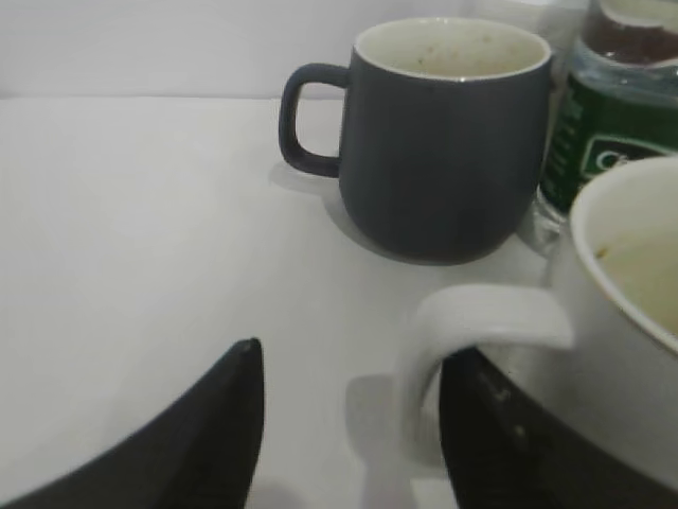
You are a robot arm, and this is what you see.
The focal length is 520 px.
If a cord tied at the lens exactly reached the bottle at (x=618, y=116), would it be too short for the white cup at (x=570, y=339)? -> No
Would nudging the camera leftward bring the bottle at (x=618, y=116) closer to the middle of the view? -> No
Suppose the picture is rotated 270 degrees clockwise. Is the bottle at (x=618, y=116) then in the top or bottom half? -> Top
